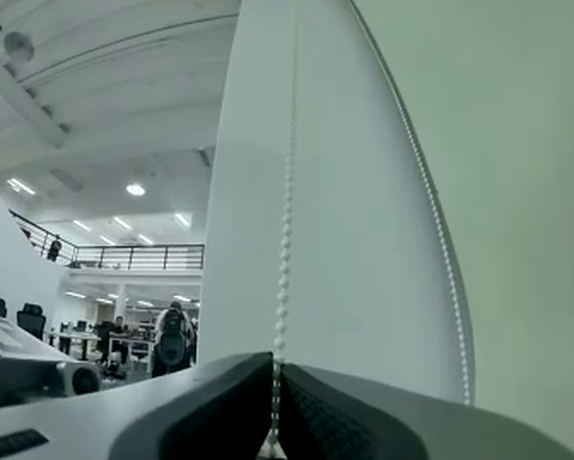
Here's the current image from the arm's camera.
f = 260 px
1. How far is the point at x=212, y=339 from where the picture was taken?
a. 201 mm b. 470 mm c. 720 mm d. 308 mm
a. 201 mm
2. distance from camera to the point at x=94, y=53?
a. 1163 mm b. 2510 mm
a. 1163 mm
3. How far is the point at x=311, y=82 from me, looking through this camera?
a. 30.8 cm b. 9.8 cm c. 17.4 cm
a. 30.8 cm
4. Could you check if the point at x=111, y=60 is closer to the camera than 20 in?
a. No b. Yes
a. No
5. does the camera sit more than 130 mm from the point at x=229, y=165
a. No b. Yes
b. Yes
